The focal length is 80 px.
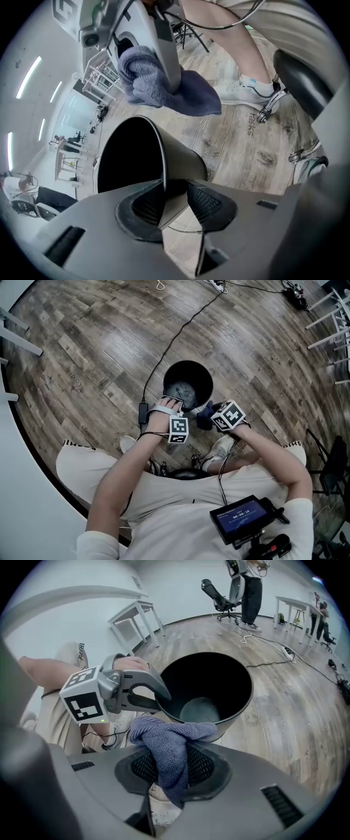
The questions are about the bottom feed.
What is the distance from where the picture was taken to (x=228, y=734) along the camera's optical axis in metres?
0.285

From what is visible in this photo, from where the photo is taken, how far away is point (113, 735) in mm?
338

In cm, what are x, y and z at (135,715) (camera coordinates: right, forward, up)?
(-24.5, 49.1, -10.5)

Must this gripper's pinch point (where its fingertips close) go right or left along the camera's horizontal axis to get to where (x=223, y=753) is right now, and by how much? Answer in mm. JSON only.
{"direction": "right", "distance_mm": 49}

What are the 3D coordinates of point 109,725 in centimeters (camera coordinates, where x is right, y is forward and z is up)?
(-32.3, 34.9, -13.1)

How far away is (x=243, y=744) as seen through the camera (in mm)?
243

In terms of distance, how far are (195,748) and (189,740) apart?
0.045ft

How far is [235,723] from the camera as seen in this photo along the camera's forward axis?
29.7 cm

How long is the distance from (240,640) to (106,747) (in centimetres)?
145.6

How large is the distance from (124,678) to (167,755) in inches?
5.04

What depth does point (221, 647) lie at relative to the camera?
2.206ft

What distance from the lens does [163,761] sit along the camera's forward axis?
0.072 metres

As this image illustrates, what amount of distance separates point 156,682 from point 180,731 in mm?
95

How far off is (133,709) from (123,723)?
0.337 m

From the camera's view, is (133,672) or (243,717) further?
(243,717)

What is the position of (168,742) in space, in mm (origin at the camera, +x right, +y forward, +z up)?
(-5, 75, -42)

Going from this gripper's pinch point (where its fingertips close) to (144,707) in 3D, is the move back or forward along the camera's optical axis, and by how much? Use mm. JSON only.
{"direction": "forward", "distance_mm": 61}

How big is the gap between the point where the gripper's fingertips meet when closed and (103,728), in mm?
391

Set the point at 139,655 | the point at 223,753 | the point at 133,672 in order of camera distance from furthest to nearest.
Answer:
the point at 139,655 → the point at 133,672 → the point at 223,753

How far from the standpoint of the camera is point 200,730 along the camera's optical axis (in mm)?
91

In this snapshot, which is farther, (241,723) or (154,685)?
(241,723)

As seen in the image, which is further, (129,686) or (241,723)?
(241,723)

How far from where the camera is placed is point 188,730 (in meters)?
0.086

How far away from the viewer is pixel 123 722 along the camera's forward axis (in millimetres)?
414

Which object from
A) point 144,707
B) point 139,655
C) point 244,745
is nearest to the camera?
point 144,707

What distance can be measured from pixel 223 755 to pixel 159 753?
57mm

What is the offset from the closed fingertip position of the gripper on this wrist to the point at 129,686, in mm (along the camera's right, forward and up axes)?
(-69, 25, 74)
